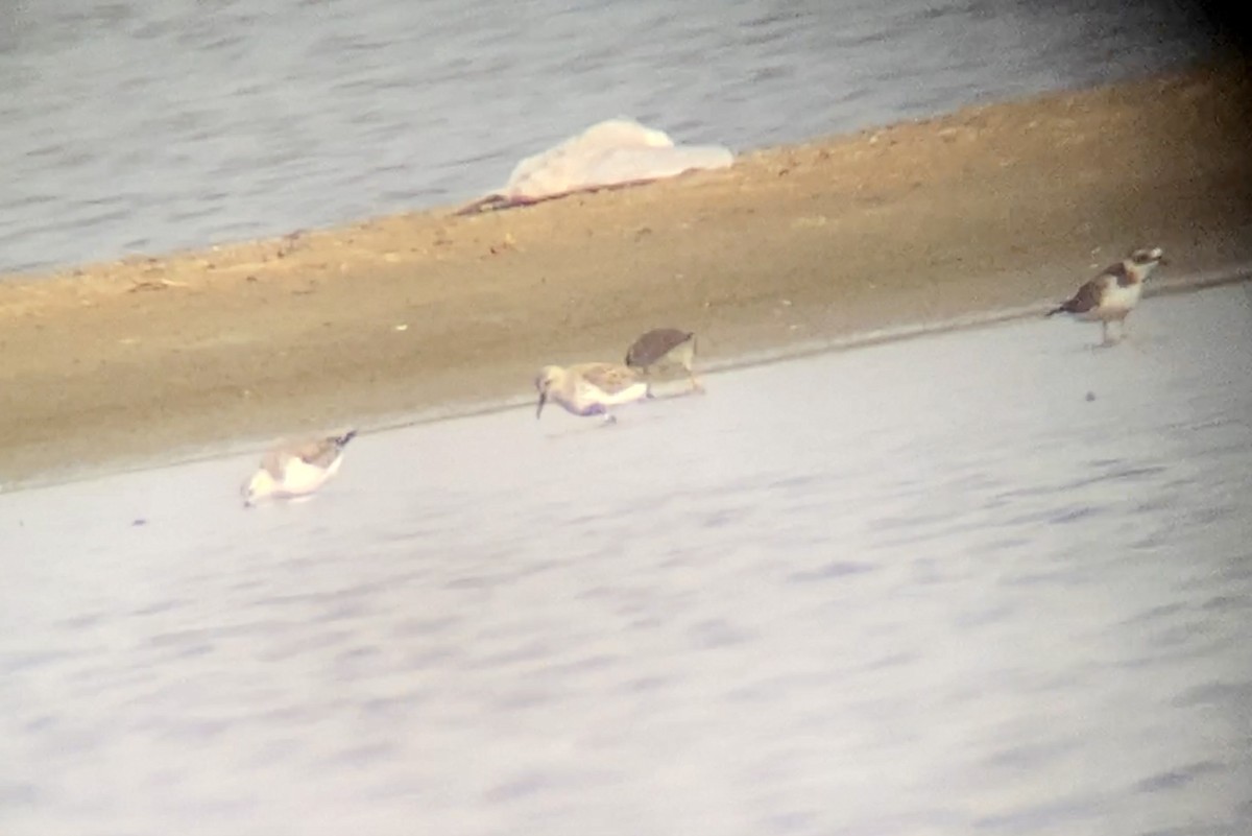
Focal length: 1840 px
When you look at this picture and think about how far things are from the camera, which would you say is nearer, the beach debris located at (x=601, y=165) or the spot at pixel (x=1232, y=699)?
the spot at pixel (x=1232, y=699)
Depth to the shorebird located at (x=590, y=388), please.
2.68m
The spot at pixel (x=246, y=555) is how far from the camera?
2.63m
camera to the spot at pixel (x=37, y=223) distance pls
2.78m
Give an estimate of the distance between the beach debris located at (x=601, y=165) and the spot at pixel (x=37, y=223).
0.86m
